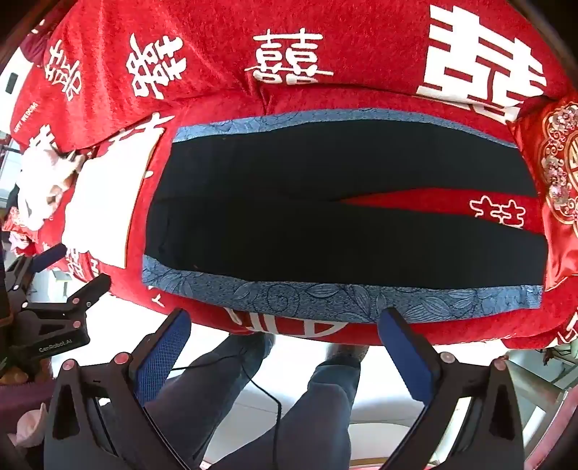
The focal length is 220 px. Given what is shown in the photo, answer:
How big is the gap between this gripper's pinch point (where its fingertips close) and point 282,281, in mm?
203

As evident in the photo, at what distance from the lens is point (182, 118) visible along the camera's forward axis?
473mm

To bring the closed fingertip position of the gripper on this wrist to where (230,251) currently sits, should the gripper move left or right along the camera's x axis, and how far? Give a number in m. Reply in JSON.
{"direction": "left", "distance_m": 0.087}

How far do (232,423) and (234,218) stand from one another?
96.3 centimetres

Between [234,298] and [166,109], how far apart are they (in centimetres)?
56.3

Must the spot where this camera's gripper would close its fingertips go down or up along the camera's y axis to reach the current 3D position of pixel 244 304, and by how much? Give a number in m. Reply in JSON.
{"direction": "down", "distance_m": 0.057}

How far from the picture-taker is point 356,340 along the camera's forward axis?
13.50 inches

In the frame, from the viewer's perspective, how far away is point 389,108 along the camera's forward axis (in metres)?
0.348

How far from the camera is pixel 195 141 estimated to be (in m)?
0.419

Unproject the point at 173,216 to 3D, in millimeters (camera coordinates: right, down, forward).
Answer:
(-206, -55, 378)

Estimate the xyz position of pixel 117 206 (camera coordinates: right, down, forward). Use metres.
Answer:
(-0.420, -0.098, 0.439)

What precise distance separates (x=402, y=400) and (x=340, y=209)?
2.845 ft

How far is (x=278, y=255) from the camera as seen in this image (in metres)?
0.334

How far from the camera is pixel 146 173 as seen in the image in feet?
1.447

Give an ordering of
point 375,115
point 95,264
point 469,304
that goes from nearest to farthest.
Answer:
point 469,304, point 375,115, point 95,264

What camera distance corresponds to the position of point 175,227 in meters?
0.373

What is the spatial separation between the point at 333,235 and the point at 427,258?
0.491 feet

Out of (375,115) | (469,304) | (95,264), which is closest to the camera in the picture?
(469,304)

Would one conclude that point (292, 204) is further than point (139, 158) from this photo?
No

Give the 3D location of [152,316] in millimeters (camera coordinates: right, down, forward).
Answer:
(-607, 325, 856)

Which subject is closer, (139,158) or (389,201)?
(389,201)

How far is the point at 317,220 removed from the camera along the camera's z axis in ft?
1.069

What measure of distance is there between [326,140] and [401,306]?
0.298 m

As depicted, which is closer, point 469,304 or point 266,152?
point 469,304

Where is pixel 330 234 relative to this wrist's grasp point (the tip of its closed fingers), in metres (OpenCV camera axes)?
(0.066, -0.052, 0.189)

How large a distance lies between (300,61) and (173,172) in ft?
1.151

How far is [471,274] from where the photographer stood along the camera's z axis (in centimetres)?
25.6
